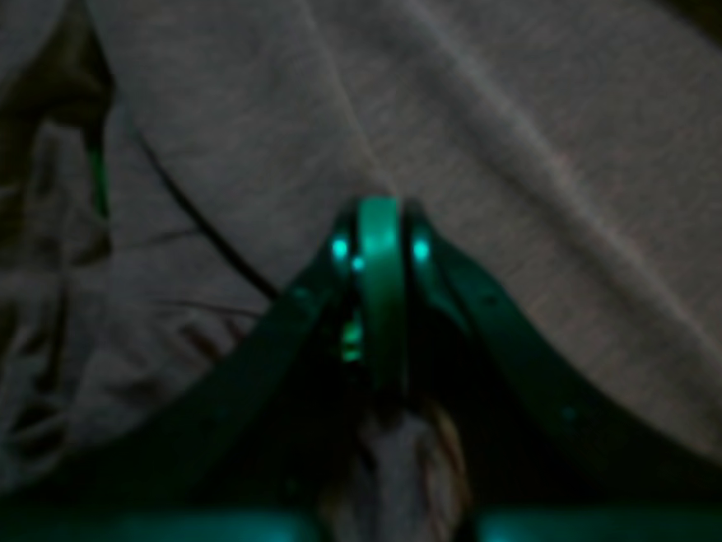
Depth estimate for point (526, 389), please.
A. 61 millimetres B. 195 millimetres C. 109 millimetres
A
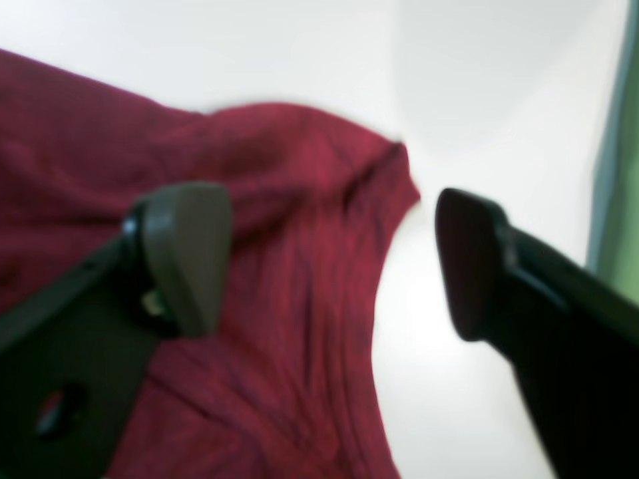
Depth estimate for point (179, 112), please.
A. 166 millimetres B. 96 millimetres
A
